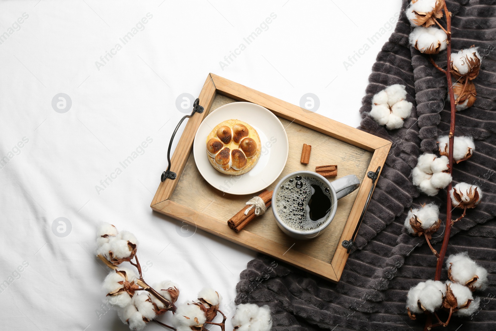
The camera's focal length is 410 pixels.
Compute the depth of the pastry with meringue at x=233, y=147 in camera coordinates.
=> From the viewpoint of this photo, the pastry with meringue at x=233, y=147 is 609mm away.
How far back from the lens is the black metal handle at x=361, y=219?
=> The camera depth at the black metal handle at x=361, y=219 is 593mm.
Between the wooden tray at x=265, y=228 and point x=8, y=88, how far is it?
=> Point x=8, y=88 and the wooden tray at x=265, y=228 sit about 493mm from each other.
